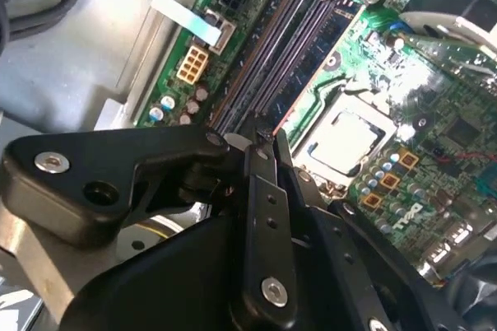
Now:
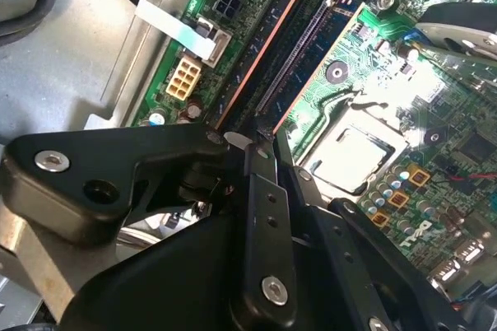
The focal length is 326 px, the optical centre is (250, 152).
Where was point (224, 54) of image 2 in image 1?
[228, 44]
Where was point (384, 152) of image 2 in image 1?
[375, 136]
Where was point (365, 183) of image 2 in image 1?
[359, 165]
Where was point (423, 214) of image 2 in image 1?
[413, 196]
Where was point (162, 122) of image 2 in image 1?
[172, 105]
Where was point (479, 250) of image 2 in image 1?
[468, 232]
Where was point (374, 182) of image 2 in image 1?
[367, 164]
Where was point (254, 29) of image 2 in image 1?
[256, 20]
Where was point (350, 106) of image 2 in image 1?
[343, 92]
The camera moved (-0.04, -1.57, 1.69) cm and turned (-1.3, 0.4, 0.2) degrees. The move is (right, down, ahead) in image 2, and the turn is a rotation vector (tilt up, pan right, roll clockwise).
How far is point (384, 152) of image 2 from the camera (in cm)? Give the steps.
In image 1: (375, 136)
Lens distortion: small
Corrected for the turn = (375, 136) rotated by (1.3, -0.4, -0.2) degrees = (372, 128)
Parallax in y = 128 - 152 = -24 px
Pixels from centre = 128 - 152 = -24 px
Depth = (focal length × move down - pixels from centre × move ahead) / parallax = (326 × (-1.57) - (-24) × 1.69) / (-24) = (-511.82 - (-40.56)) / (-24) = -471.26 / (-24) = 19.6 cm
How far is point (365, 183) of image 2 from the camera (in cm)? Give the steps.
In image 1: (359, 165)
Lens distortion: small
Corrected for the turn = (359, 165) rotated by (1.3, -0.4, -0.2) degrees = (356, 157)
Parallax in y = 157 - 183 = -26 px
Pixels from centre = 157 - 152 = 5 px
Depth = (focal length × move down - pixels from centre × move ahead) / parallax = (326 × (-1.57) - 5 × 1.69) / (-26) = (-511.82 - 8.45) / (-26) = -520.27 / (-26) = 20.0 cm
